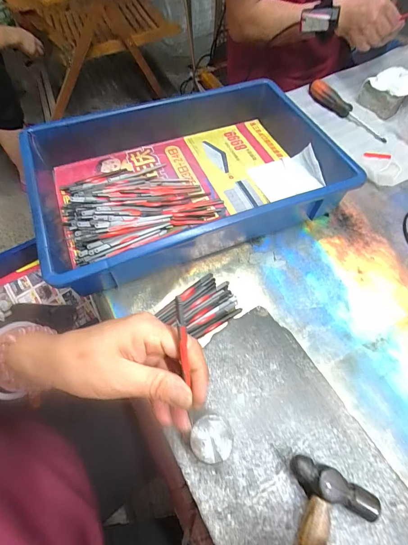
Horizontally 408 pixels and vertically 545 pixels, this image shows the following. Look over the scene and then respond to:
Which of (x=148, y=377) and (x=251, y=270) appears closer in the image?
(x=148, y=377)

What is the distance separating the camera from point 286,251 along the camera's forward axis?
40.7cm

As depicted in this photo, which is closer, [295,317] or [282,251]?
[295,317]

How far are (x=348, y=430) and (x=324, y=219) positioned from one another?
0.300 meters

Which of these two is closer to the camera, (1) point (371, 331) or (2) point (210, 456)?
(2) point (210, 456)

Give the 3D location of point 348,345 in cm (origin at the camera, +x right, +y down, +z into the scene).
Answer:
(17.3, 8.8, 34.0)

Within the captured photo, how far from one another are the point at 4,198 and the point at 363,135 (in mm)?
1352

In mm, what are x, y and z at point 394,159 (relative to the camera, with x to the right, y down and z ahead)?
(340, -202, 506)

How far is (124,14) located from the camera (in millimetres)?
1342

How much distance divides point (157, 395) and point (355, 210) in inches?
16.30

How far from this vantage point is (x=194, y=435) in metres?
0.226

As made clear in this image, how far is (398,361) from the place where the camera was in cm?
33.1

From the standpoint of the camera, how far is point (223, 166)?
0.488 meters

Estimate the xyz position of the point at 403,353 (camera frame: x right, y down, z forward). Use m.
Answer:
(0.236, 0.096, 0.335)

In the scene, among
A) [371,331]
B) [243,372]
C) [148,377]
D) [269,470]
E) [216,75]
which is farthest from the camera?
[216,75]

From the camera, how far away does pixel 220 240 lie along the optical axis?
40.5 centimetres

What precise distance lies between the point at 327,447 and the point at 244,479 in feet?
0.247

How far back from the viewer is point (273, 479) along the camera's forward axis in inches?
8.99

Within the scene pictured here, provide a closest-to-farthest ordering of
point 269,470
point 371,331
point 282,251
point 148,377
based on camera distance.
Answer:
point 148,377 < point 269,470 < point 371,331 < point 282,251

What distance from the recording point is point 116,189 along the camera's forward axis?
43.5 centimetres

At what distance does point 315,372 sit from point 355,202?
1.030 ft

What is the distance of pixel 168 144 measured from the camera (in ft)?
1.685

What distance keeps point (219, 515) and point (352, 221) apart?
0.408 metres
